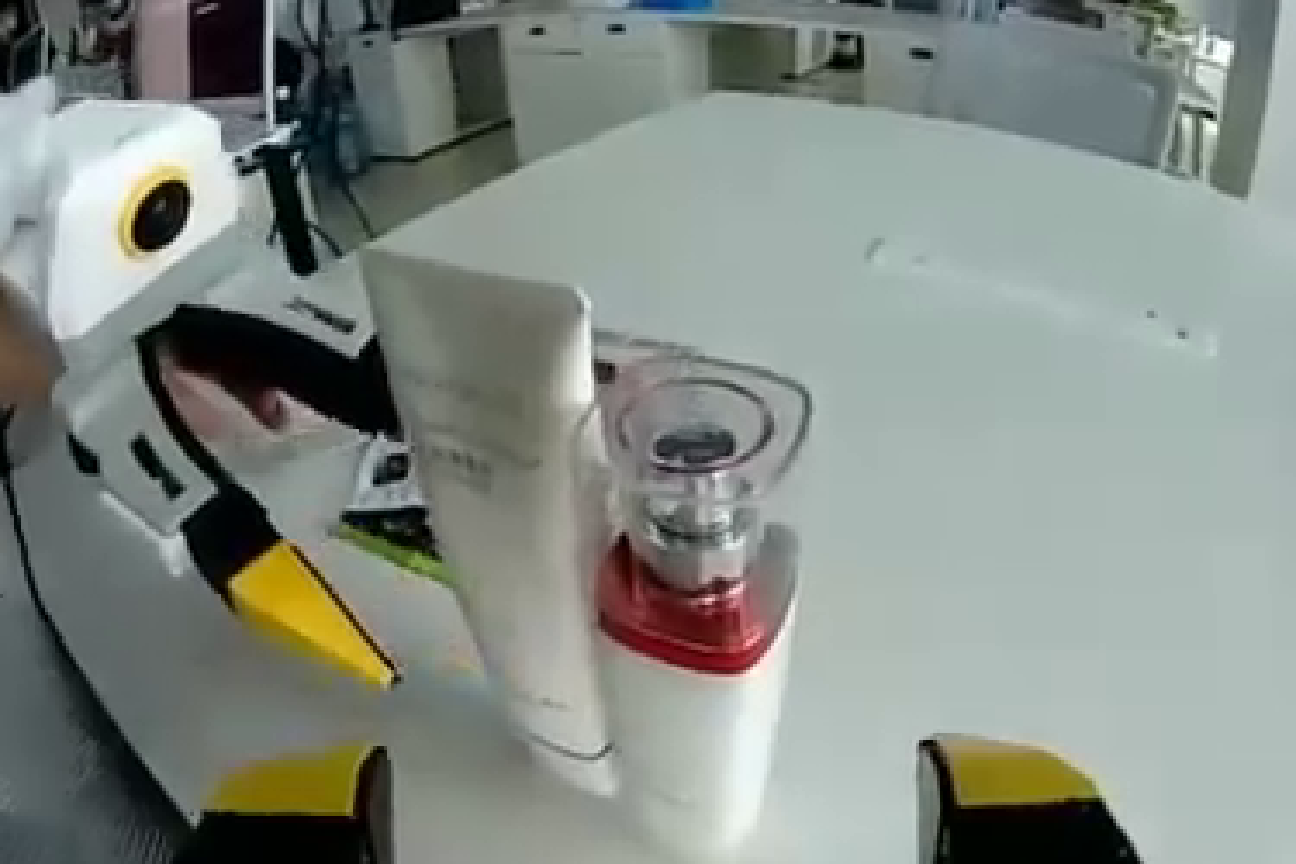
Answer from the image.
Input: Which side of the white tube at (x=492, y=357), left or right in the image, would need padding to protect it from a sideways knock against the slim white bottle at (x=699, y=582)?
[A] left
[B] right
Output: [B] right
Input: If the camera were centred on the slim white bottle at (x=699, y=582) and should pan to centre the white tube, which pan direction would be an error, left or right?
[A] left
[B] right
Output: [B] right
